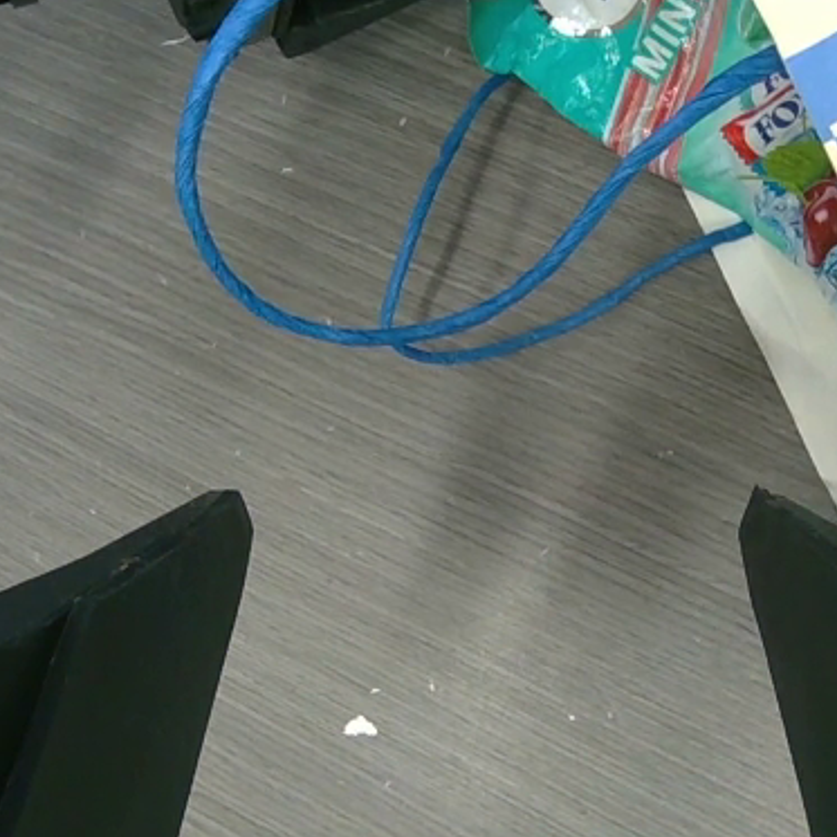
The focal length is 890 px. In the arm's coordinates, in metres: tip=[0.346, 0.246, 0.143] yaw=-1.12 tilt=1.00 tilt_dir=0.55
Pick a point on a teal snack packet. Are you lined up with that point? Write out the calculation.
Teal snack packet: pixel (638, 14)
Going straight down, the gripper lands at: (557, 513)
Gap right in the image ≈ 0.027 m
Gap up in the image ≈ 0.139 m
Image right, in the arm's axes = (cos(yaw), sin(yaw)) = (cos(-1.12), sin(-1.12)) = (0.436, -0.900)
Image up, in the arm's axes = (-sin(yaw), cos(yaw)) = (0.900, 0.436)
Move = gap right × image right + gap up × image up = 0.027 × (0.436, -0.900) + 0.139 × (0.900, 0.436) = (0.137, 0.036) m
Target = tip + move = (0.346, 0.246) + (0.137, 0.036) = (0.483, 0.282) m
Distance to move = √(0.137² + 0.036²) = 0.142 m
Lined up (within 0.02 m)? 0.142 ≥ 0.02, so no
